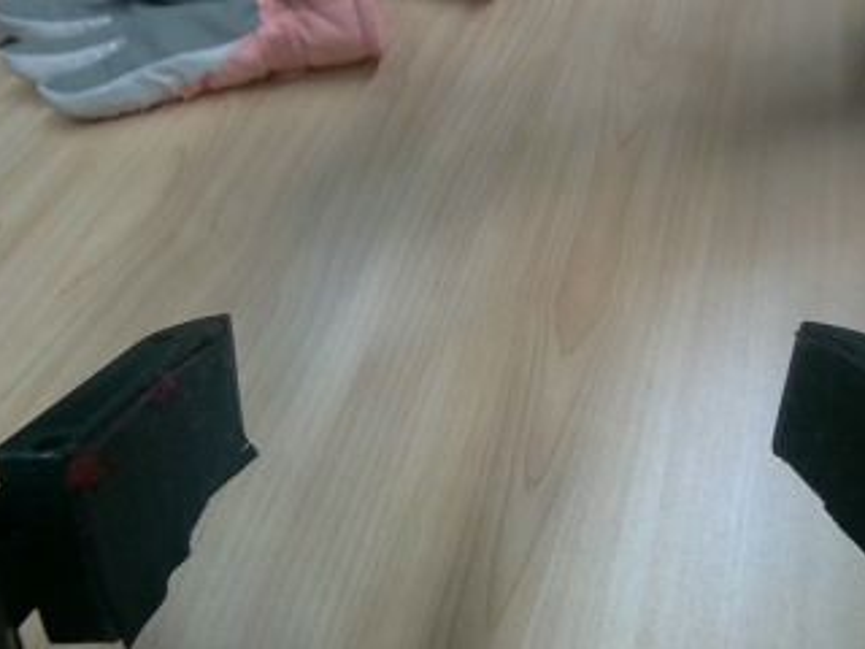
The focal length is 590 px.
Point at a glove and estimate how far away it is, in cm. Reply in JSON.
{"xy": [114, 58], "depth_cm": 31.3}
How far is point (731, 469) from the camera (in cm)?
22.1
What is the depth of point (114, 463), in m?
0.06
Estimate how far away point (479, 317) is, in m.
0.26
